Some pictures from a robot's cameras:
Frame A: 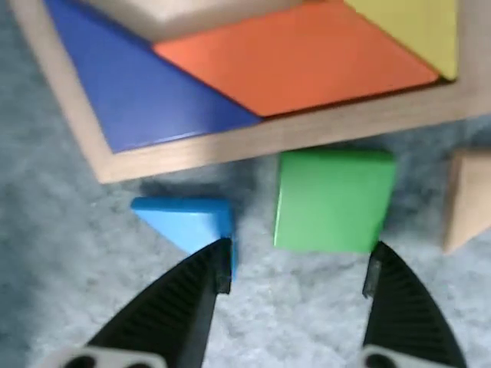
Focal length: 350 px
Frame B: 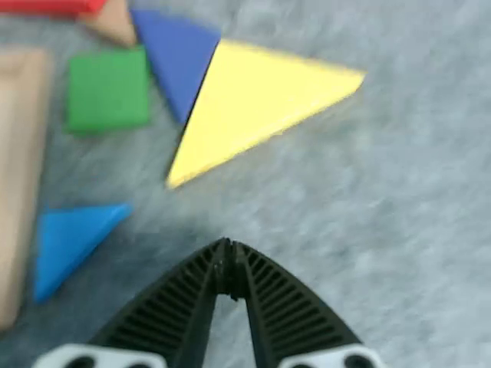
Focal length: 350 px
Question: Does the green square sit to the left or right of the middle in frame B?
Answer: left

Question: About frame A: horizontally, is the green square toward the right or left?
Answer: right

